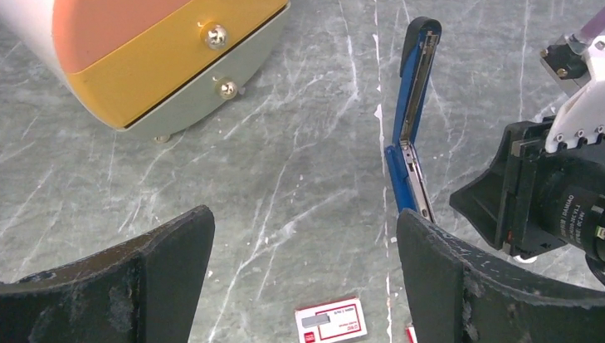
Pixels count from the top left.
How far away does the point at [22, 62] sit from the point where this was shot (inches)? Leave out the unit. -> 17.2
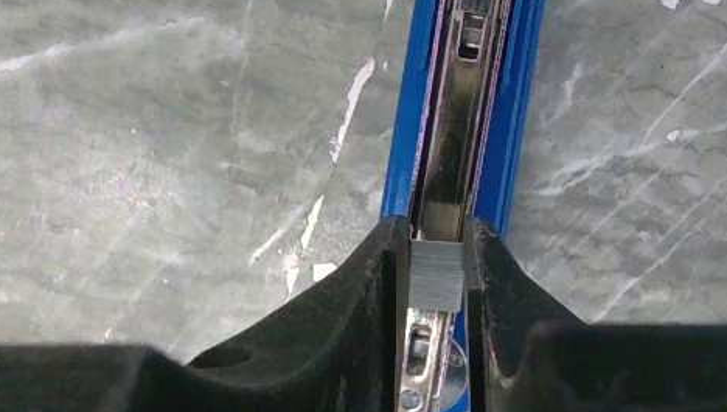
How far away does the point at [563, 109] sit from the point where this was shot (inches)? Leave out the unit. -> 6.9
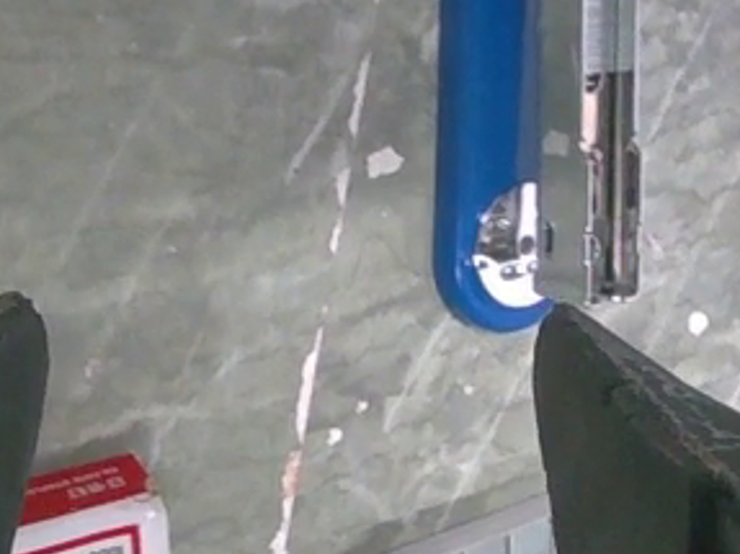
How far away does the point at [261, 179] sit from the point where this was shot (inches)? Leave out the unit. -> 8.7
